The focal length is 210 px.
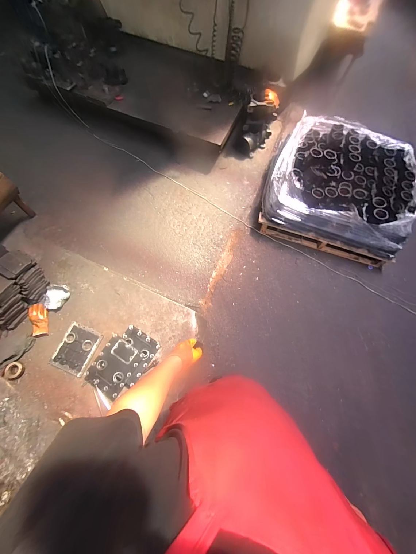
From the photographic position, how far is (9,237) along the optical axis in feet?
5.624

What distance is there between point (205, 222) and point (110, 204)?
0.850m

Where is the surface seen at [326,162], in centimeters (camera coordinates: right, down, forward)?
(86.0, -83.3, 153.3)

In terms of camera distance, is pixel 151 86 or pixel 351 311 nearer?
pixel 351 311

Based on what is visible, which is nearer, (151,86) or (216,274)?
(216,274)

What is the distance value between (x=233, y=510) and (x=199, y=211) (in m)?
1.867

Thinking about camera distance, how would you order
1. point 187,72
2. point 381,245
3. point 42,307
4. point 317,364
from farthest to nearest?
point 187,72
point 381,245
point 317,364
point 42,307

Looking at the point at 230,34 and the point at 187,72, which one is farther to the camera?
the point at 187,72

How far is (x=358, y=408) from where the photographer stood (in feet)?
4.653

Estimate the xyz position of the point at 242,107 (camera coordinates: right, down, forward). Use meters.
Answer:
(0.319, -1.557, 1.941)

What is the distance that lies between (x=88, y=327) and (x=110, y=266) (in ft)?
1.698

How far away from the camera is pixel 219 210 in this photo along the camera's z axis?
6.231 feet

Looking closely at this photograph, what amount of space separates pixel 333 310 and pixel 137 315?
4.594ft

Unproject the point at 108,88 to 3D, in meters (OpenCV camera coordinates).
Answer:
(-0.952, -1.804, 2.027)

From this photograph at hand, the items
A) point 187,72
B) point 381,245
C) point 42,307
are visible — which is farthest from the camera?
point 187,72

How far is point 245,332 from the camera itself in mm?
1524

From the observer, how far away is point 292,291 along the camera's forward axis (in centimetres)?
164.9

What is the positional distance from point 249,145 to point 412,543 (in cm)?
300.9

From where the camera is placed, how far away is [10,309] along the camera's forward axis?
1193mm

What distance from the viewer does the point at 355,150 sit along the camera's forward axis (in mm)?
1737

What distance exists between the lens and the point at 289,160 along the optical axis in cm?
164.5

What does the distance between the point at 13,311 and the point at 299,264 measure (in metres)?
1.947

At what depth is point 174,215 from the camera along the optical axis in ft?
6.032
